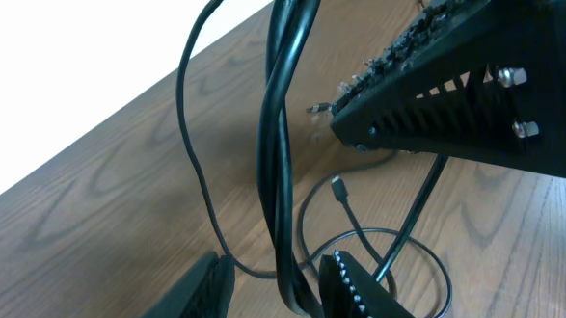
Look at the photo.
Q: Along the viewing direction, how far away is the spot at pixel column 101, row 104?
A: From the look of it, the spot at pixel column 101, row 104 is 49.6 centimeters from the camera.
Q: At what distance from the camera does the spot at pixel column 104, row 293 appear?
A: From the viewpoint of this photo, the spot at pixel column 104, row 293 is 34.3 centimeters away.
Q: the depth at the spot at pixel column 346, row 102?
A: The estimated depth of the spot at pixel column 346, row 102 from the camera is 12.7 centimeters.
Q: What is the depth value of the spot at pixel column 171, row 176?
A: The spot at pixel column 171, row 176 appears at a camera distance of 44.1 centimeters.
Q: Range to the spot at pixel column 552, row 92?
A: The z-distance from the camera to the spot at pixel column 552, row 92 is 7.9 centimeters.
Q: Depth estimate for the spot at pixel column 339, row 256, please.
A: Measured from the camera, the spot at pixel column 339, row 256 is 8.4 centimeters away.
Q: How far does the spot at pixel column 450, row 121 lie from the point of view of this shot?
A: The spot at pixel column 450, row 121 has a depth from the camera of 10.6 centimeters.
